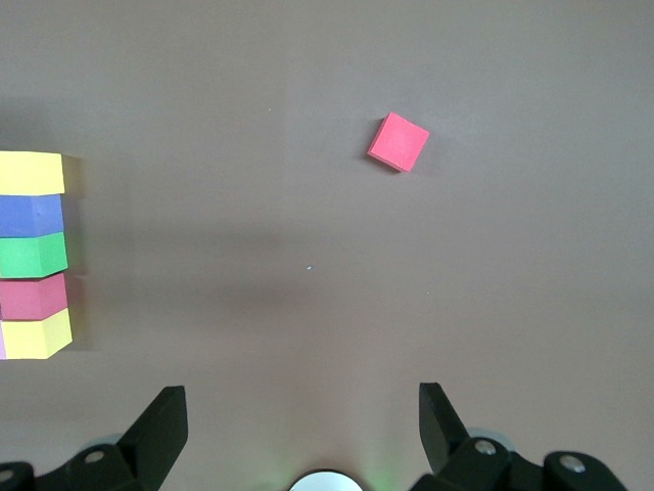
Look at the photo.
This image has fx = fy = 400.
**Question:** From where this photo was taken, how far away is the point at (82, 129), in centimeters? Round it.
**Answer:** The camera is 59 centimeters from the point at (82, 129).

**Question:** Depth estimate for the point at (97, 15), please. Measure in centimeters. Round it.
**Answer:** 56 centimeters, roughly.

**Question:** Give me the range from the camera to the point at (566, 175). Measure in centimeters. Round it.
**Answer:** 60 centimeters from the camera.

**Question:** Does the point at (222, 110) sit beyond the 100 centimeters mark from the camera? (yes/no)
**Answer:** no

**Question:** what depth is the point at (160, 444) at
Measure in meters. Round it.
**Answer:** 0.13 meters.

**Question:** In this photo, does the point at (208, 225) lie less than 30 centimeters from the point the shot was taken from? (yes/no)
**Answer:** no

